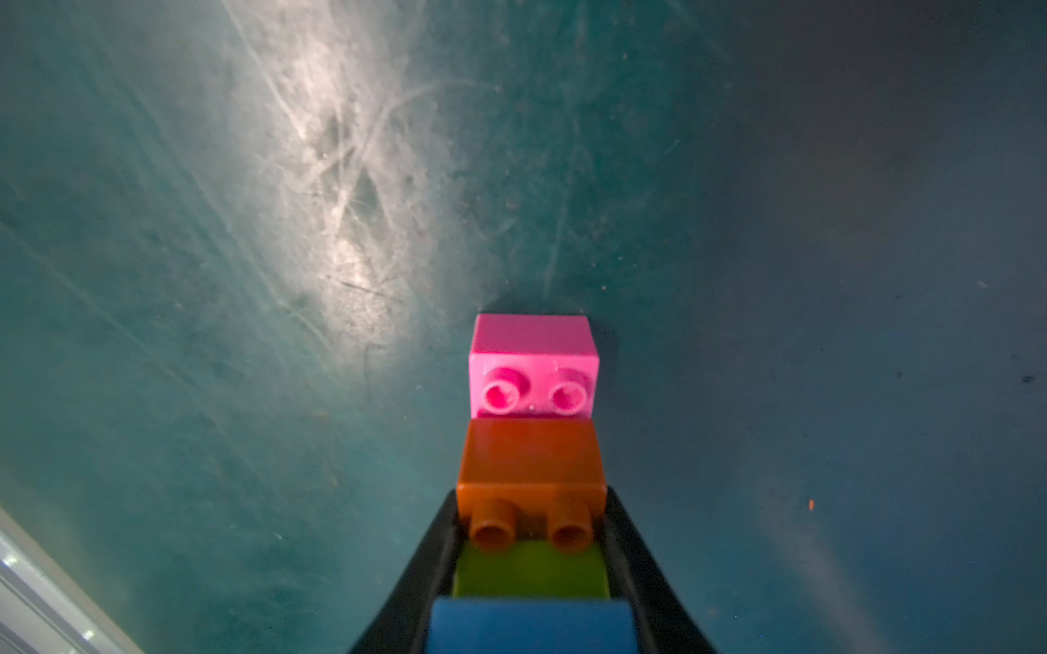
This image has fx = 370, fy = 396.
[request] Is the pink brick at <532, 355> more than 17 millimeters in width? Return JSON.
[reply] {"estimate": true}
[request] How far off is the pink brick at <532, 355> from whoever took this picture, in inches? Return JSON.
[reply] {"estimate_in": 3.4}
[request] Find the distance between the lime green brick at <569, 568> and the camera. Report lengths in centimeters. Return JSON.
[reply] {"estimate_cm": 7.4}
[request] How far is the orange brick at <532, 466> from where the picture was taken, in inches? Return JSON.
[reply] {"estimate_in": 3.1}
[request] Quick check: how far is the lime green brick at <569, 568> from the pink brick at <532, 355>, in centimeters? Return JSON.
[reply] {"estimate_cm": 4.1}
